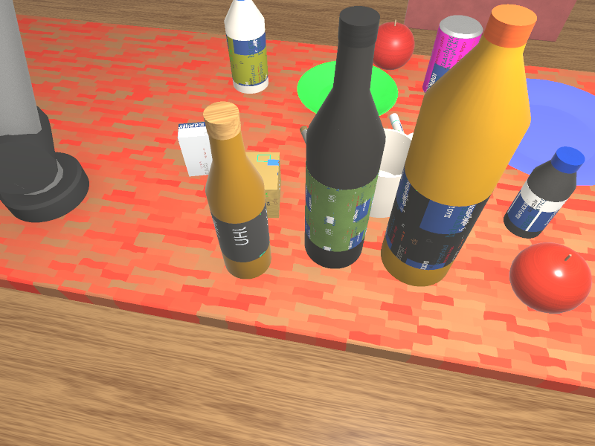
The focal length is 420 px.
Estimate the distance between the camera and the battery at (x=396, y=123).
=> 67.4 centimetres
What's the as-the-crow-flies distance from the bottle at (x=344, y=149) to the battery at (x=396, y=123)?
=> 33.8 centimetres
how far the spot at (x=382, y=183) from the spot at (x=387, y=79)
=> 29.6 centimetres
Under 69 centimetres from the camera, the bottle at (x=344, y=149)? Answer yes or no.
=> Yes
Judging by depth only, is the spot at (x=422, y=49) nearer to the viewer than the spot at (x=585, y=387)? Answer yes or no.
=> No
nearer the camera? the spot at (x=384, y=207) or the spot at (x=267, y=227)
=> The spot at (x=267, y=227)
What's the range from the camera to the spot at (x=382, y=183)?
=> 52.0 centimetres
